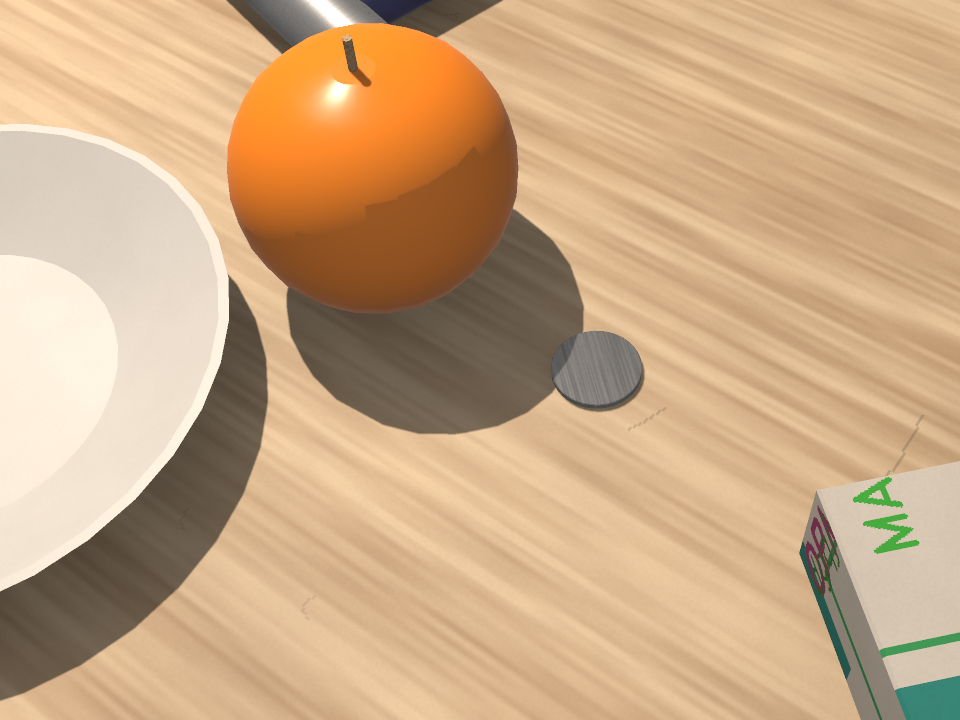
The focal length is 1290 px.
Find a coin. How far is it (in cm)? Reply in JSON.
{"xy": [596, 369], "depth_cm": 35.9}
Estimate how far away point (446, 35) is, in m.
0.446
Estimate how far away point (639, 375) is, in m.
0.356
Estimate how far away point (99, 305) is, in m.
0.383
